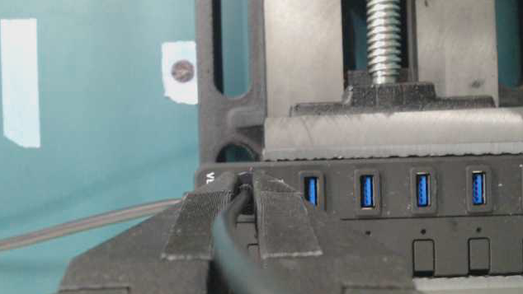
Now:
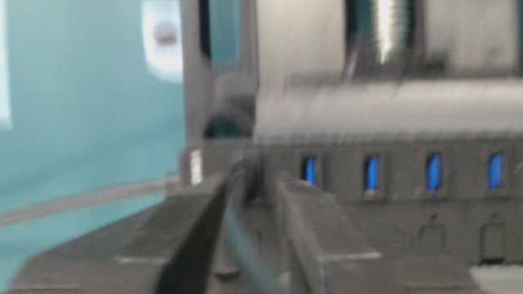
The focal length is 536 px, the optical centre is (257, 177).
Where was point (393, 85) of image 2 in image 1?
[387, 111]
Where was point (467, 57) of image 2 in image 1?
[452, 89]
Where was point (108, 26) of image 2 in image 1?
[132, 64]
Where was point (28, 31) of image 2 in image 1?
[60, 69]
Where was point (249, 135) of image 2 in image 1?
[258, 160]
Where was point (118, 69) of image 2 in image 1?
[140, 102]
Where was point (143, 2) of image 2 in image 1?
[164, 44]
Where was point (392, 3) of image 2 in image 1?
[384, 42]
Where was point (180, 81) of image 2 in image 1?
[195, 112]
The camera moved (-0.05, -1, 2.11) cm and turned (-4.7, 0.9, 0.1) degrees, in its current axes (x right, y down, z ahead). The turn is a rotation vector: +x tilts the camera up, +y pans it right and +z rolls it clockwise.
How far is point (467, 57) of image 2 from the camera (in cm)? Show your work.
Same point in image 1: (452, 89)
Lens distortion: small
Without the rotation = (452, 89) rotated by (4.7, -0.9, -0.1) degrees = (446, 43)
Disparity in x = 446 − 467 = -21 px
Pixels from centre = 446 − 257 = 189 px
Depth = (focal length × move right − pixels from centre × move ahead) / disparity = (536 × (-0.05) − 189 × 2.11) / (-21) = (-26.8 − 398.79) / (-21) = -425.59 / (-21) = 20.3 cm
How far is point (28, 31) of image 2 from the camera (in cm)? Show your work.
Same point in image 1: (60, 69)
Lens distortion: small
Without the rotation = (60, 69) rotated by (4.7, -0.9, -0.1) degrees = (46, 22)
Disparity in x = 46 − 28 = 18 px
Pixels from centre = 46 − 257 = -211 px
Depth = (focal length × move right − pixels from centre × move ahead) / disparity = (536 × (-0.05) − (-211) × 2.11) / 18 = (-26.8 − (-445.21)) / 18 = 418.41 / 18 = 23.2 cm
